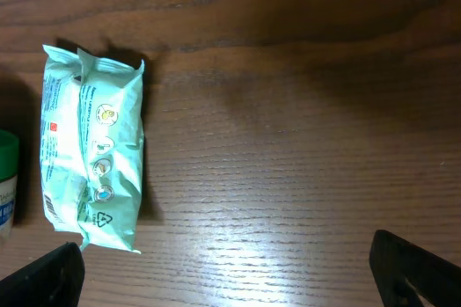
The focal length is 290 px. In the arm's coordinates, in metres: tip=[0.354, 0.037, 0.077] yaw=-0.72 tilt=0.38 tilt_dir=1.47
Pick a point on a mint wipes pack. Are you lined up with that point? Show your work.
Mint wipes pack: at (91, 130)
Spot straight below the gripper: (251, 195)
Offset right in the picture ≈ -0.090 m
Offset up in the picture ≈ 0.041 m
Picture right, in the arm's axes = (cos(yaw), sin(yaw)) = (cos(-0.72), sin(-0.72)) = (0.752, -0.659)
Picture up, in the arm's axes = (-sin(yaw), cos(yaw)) = (0.659, 0.752)
Move = offset right * picture right + offset up * picture up = -0.090 * (0.752, -0.659) + 0.041 * (0.659, 0.752) = (-0.041, 0.090) m
Goal = tip + move = (0.354, 0.037) + (-0.041, 0.090) = (0.313, 0.127) m
Length of the move = sqrt((-0.041)^2 + 0.090^2) = 0.099 m
Lined up (within 0.02 m)? 0.099 >= 0.02, so no
